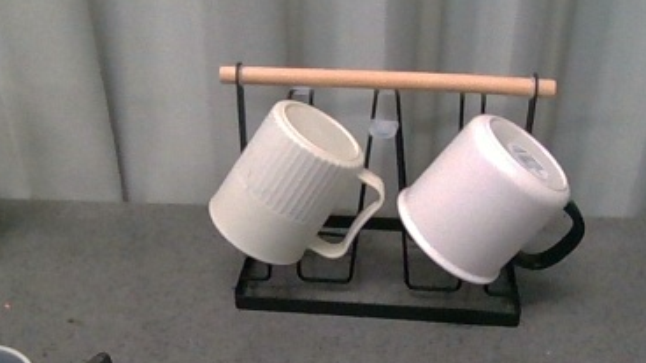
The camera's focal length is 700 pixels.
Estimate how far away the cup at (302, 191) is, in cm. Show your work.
Real span ≈ 11.4 cm
Edge pixels: (258, 258), (345, 128)
Span in pixels = √((345 - 258)² + (258 - 128)²) = 156 px
Depth = focal length · real span / span in pixels = 700 · 11.4 / 156 = 51.2 cm
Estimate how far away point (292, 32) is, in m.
0.641
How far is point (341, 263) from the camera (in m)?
0.605
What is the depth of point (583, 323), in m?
0.547
